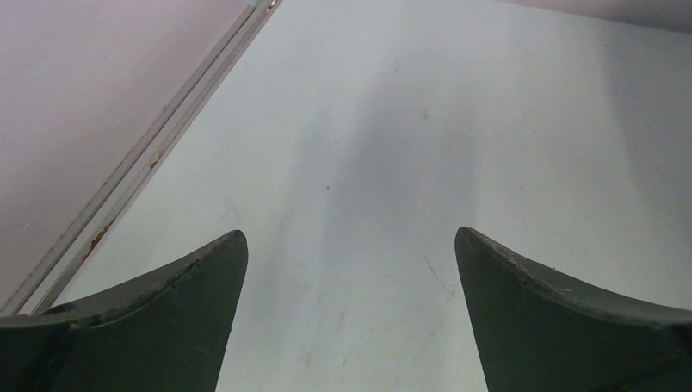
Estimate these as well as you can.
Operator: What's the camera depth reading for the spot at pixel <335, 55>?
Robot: ~397 mm
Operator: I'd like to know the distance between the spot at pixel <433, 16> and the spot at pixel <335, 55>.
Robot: ~140 mm
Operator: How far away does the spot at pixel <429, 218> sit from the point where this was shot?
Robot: ~287 mm
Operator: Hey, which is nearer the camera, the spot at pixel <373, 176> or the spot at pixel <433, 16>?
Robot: The spot at pixel <373, 176>
